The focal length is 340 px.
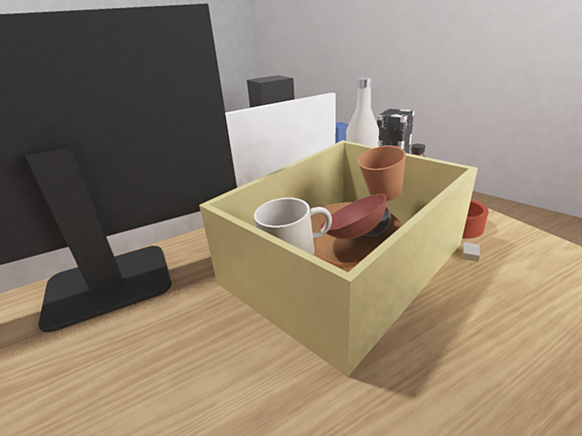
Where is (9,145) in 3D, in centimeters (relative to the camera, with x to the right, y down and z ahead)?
(-41.3, -10.6, 50.1)

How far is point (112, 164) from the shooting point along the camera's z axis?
1.883 feet

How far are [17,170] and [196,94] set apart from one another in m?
0.297

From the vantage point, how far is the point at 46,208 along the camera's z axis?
1.832ft

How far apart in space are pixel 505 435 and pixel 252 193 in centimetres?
49.4

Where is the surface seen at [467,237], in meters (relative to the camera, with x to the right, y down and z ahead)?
(0.374, 0.042, 0.723)

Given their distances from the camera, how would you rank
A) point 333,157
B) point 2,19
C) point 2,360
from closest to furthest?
point 2,19 < point 2,360 < point 333,157

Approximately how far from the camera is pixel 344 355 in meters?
0.449

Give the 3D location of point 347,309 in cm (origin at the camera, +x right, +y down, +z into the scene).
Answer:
(6.7, 10.8, 40.4)

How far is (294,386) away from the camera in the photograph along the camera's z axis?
0.459 meters

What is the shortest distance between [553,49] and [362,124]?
2.216 metres

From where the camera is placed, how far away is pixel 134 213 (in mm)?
625

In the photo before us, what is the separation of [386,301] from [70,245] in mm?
520

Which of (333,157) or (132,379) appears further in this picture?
(333,157)

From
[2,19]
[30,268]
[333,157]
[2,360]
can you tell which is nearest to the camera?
[2,19]

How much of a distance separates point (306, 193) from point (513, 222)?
468 mm

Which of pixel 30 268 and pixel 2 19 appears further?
pixel 30 268

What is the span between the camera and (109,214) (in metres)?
0.606

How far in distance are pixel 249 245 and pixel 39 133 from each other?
0.356 meters

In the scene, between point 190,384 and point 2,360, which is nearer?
point 190,384

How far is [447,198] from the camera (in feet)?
1.783

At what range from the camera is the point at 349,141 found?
81.1 cm

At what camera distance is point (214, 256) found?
60.7cm
